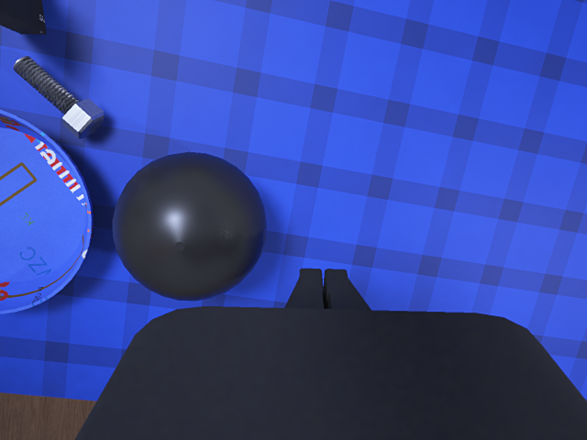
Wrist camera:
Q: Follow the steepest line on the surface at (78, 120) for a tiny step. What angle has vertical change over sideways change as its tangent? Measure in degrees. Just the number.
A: 0
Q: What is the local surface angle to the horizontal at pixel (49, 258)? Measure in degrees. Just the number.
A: 0
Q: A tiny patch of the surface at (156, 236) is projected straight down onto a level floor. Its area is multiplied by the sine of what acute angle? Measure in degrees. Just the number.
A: 74
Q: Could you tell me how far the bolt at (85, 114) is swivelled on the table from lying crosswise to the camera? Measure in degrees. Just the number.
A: 45
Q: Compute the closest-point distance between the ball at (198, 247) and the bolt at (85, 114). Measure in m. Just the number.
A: 0.036
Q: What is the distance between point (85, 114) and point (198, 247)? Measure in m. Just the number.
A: 0.091
